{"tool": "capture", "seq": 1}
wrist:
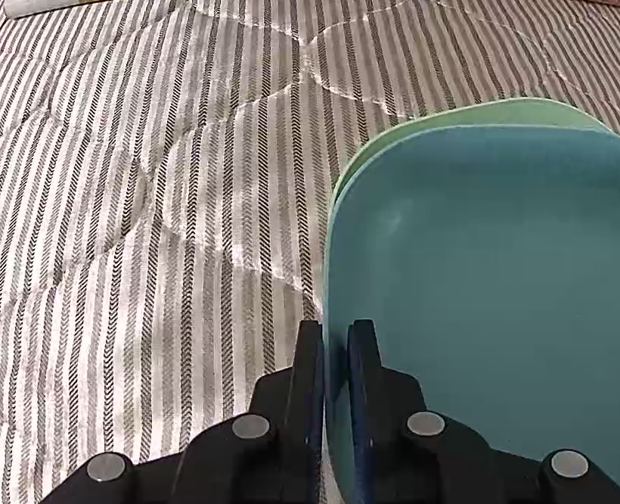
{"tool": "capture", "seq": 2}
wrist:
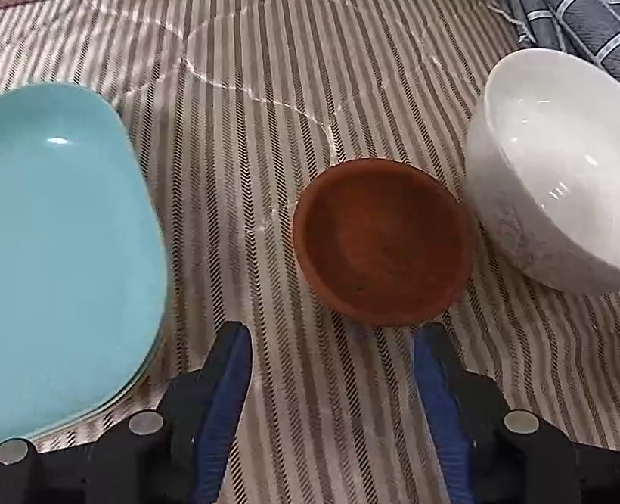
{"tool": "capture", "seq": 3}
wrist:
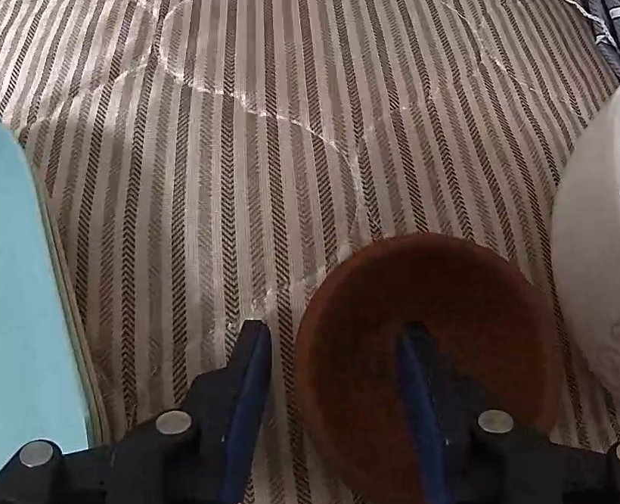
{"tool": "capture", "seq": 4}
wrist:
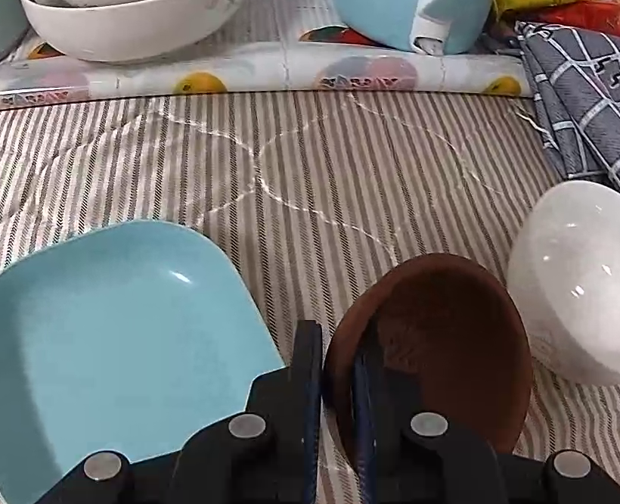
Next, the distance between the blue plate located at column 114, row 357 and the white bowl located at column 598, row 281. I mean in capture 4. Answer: ~28.0 cm
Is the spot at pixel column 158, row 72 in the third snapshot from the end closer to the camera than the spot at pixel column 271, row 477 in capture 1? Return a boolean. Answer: false
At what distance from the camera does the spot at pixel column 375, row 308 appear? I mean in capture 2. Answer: ~16.7 cm
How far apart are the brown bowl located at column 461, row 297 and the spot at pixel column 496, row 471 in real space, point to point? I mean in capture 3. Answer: ~6.3 cm
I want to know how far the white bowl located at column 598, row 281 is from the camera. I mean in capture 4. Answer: ~25.2 cm
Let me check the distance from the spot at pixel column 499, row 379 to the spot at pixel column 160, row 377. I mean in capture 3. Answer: ~9.6 cm
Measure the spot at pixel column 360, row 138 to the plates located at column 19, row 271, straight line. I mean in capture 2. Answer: ~17.3 cm
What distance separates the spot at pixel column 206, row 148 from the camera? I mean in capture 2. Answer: ~21.7 cm
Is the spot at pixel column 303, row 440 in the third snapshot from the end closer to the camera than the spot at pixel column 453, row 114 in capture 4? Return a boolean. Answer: true
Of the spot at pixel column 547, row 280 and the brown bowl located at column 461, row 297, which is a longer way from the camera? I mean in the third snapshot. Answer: the spot at pixel column 547, row 280
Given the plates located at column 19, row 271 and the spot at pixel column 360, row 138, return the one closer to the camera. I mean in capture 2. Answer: the plates located at column 19, row 271
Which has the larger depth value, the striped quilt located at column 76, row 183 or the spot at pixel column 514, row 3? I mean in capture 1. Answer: the spot at pixel column 514, row 3
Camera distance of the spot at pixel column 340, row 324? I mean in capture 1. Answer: ~12.4 cm
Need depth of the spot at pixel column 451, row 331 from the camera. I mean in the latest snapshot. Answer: ~13.7 cm
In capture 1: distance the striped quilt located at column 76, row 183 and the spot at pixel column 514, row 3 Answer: ~29.8 cm
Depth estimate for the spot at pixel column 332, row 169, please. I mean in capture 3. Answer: ~15.7 cm
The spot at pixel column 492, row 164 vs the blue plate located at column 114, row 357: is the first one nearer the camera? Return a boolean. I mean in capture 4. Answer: false
